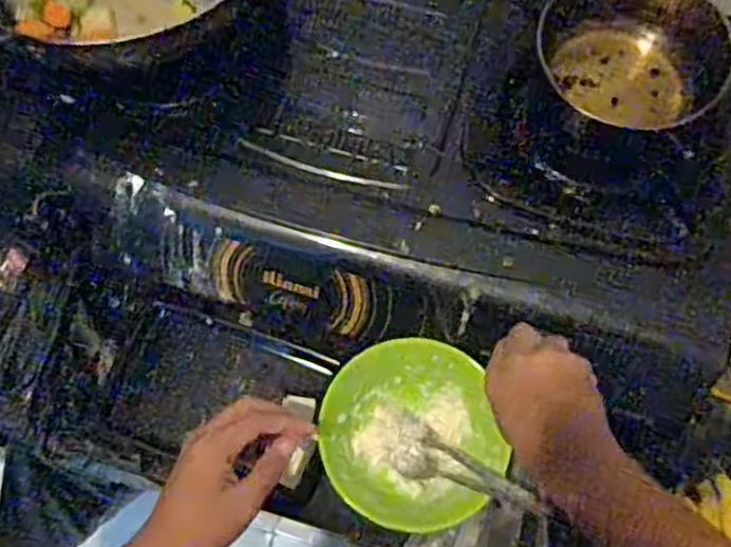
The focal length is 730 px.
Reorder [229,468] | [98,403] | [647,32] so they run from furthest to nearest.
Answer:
[98,403] > [647,32] > [229,468]

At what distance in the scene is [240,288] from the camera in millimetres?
635

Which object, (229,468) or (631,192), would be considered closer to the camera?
(229,468)

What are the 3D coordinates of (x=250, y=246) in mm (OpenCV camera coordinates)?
(-98, -23, 617)

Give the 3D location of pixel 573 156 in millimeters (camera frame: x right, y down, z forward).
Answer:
(173, -97, 615)

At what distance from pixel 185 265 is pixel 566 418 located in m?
0.342

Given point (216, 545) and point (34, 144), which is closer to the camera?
point (216, 545)

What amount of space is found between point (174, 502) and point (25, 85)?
36.2 centimetres

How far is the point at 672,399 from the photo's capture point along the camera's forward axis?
0.613 meters

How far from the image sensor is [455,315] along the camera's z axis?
59.4 cm

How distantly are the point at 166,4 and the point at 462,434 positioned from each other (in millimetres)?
445

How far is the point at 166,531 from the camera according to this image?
470 mm

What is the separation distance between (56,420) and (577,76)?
0.545 metres

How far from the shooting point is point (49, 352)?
0.658 metres

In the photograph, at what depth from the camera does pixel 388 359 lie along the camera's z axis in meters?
0.602

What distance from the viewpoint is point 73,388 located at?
0.656 metres

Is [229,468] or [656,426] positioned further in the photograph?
[656,426]

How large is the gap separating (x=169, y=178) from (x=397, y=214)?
191 millimetres

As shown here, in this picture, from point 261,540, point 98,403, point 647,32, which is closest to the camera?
point 647,32

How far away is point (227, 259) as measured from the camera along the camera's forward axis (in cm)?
62.4

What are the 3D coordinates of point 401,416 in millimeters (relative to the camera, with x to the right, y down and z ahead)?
(32, 127, 641)

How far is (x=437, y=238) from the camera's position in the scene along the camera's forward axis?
1.966 ft

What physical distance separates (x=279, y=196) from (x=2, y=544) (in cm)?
44.7
